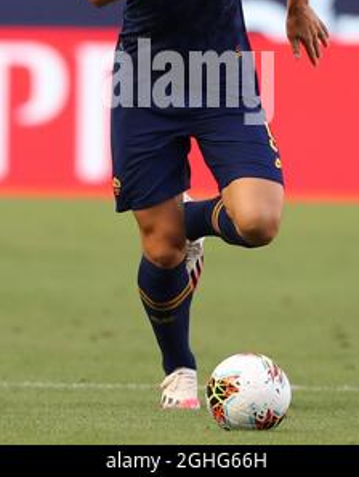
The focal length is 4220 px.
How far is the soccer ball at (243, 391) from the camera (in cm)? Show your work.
Edges: (206, 391), (292, 391)
Actual size ≈ 30.6 cm
Apparent size = 292 - 206 = 86 px
Distance = focal length * actual size / apparent size = 4220 * 30.6 / 86 = 1501.5 cm
